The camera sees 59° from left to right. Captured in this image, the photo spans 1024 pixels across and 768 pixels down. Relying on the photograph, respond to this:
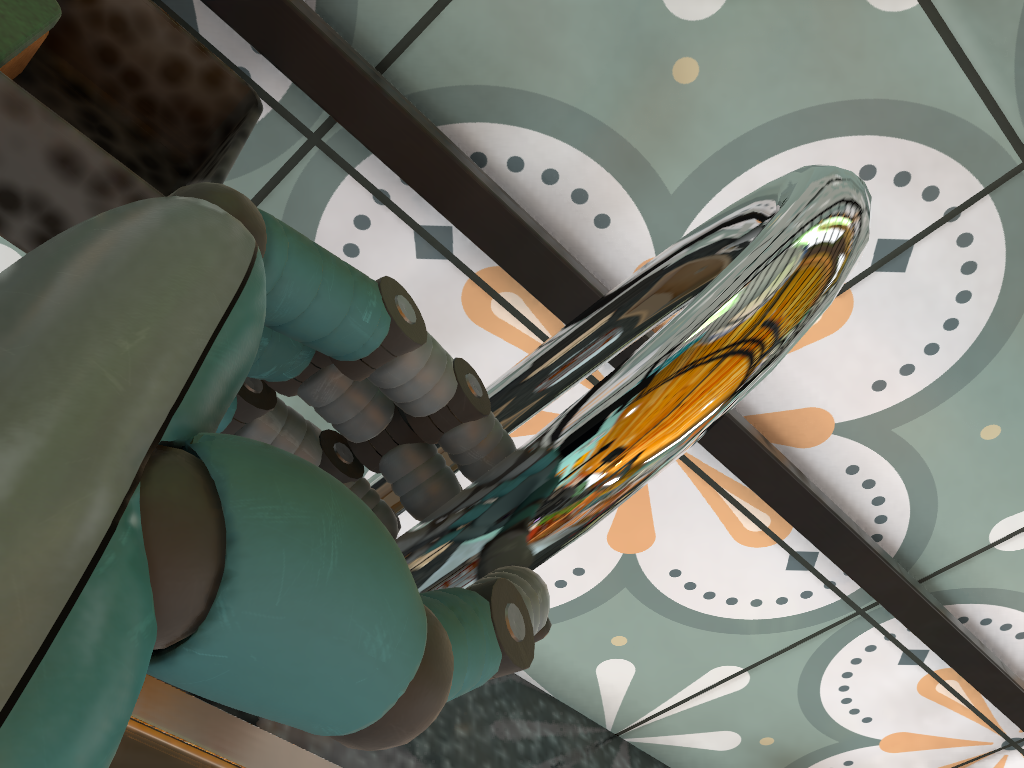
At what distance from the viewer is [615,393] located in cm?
18.1

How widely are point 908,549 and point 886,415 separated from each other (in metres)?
0.13

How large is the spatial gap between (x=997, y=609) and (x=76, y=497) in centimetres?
70.8

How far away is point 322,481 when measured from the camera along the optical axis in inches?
4.25

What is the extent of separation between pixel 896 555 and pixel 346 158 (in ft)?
1.47

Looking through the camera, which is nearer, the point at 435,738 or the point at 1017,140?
the point at 1017,140

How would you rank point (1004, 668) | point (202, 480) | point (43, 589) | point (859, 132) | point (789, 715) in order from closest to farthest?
1. point (43, 589)
2. point (202, 480)
3. point (859, 132)
4. point (1004, 668)
5. point (789, 715)

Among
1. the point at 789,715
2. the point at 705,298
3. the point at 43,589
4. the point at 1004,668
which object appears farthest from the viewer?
the point at 789,715

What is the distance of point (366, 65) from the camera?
1.230ft

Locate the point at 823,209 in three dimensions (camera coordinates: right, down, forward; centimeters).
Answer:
(7.2, -4.0, 20.9)

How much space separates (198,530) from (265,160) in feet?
1.22

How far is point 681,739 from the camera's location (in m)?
0.75

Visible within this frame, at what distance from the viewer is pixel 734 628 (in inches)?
26.08

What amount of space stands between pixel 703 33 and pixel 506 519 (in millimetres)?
297

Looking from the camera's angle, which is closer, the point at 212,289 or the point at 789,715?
the point at 212,289

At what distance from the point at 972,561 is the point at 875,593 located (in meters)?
0.10

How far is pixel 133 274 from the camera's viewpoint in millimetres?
108

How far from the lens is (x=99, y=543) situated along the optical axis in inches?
3.25

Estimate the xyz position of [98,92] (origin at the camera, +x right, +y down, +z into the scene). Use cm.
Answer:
(-16.6, -11.7, 36.2)

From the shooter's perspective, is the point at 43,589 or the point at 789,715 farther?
the point at 789,715

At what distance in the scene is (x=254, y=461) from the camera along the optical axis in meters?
0.10

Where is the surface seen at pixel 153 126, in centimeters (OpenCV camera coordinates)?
(-14.8, -10.7, 37.2)

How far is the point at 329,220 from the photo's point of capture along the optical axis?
0.45m
